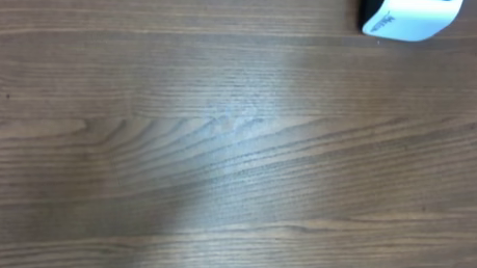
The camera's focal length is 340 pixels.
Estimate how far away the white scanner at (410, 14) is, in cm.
34.4
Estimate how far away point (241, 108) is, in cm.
37.3
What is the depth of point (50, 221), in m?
0.337
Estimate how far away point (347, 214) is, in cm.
40.9
